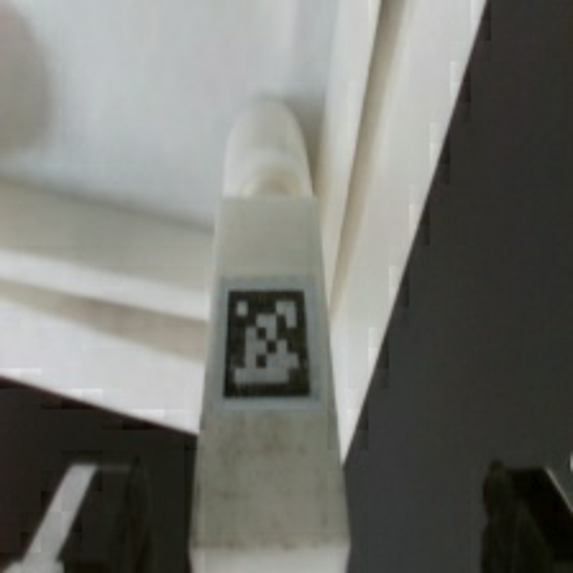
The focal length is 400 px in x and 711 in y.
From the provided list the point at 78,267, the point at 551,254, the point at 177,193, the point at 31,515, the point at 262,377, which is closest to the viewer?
the point at 262,377

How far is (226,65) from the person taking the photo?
0.148 m

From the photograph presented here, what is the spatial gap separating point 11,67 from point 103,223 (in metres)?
0.042

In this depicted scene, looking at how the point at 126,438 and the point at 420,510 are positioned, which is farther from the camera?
the point at 420,510

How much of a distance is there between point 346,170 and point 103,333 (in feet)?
0.308

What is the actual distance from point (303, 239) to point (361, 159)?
0.111ft

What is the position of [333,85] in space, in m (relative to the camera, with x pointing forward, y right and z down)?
(0.144, 0.015, -0.039)

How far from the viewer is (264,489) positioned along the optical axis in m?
0.081

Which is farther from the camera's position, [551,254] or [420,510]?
[420,510]

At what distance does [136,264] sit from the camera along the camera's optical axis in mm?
145

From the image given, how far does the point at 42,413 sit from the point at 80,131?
0.283ft

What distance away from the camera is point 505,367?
0.677 ft

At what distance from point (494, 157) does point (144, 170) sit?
0.467ft

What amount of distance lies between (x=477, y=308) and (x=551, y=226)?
0.037 metres

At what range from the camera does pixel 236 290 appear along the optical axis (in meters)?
0.105

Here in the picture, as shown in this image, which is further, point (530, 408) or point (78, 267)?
point (530, 408)

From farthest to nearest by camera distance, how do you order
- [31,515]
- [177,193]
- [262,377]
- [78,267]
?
[31,515]
[177,193]
[78,267]
[262,377]

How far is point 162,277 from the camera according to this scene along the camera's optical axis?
0.144 metres

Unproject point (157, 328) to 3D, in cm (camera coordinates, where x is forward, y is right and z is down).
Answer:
(15.6, -5.1, 1.0)

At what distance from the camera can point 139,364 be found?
15.3cm

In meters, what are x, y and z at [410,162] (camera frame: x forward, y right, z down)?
(0.134, 0.040, -0.022)

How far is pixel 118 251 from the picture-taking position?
0.146m

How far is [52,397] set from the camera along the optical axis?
0.615 ft
